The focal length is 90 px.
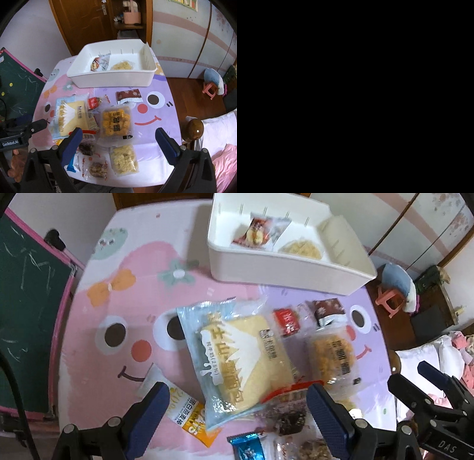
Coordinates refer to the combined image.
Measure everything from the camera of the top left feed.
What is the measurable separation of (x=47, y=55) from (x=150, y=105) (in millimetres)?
1372

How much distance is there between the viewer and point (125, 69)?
33.2 centimetres

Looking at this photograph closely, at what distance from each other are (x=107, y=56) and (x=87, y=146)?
0.327 meters

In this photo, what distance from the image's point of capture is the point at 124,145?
0.216m

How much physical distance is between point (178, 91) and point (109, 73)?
1168mm

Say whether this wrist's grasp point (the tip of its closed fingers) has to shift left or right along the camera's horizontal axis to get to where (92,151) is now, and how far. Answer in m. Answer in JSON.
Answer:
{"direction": "left", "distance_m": 0.073}

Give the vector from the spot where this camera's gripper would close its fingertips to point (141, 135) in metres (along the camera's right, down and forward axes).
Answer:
(0.065, 0.057, 0.111)

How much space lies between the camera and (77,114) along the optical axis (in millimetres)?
248

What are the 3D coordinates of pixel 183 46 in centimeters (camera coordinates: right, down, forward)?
(73.3, -63.2, 68.0)

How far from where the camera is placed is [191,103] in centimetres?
94.2

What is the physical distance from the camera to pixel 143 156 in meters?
0.211

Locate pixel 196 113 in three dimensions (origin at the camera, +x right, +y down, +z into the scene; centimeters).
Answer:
(102.2, 14.9, 86.4)

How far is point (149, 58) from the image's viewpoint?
0.324 meters

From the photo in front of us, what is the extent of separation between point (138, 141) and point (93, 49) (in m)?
0.472

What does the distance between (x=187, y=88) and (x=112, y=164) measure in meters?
1.401

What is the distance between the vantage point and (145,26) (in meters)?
0.573

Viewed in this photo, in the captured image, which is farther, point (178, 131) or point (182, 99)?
point (182, 99)

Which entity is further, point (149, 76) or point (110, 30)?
point (110, 30)

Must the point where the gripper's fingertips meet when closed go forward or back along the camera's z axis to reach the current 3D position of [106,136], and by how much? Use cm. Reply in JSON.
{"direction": "forward", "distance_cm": 8.6}

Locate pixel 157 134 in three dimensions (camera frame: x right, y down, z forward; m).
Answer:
(0.048, 0.040, 0.101)

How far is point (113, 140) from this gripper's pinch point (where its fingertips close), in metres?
0.098

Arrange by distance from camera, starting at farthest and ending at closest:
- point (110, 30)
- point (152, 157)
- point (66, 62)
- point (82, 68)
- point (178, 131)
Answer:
point (110, 30), point (66, 62), point (82, 68), point (178, 131), point (152, 157)

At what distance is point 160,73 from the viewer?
34.2 centimetres

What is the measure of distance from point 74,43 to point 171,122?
177.1 cm

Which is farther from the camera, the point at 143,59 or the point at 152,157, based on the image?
the point at 143,59

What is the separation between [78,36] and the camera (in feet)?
3.689

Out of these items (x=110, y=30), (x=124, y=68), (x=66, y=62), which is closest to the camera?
(x=124, y=68)
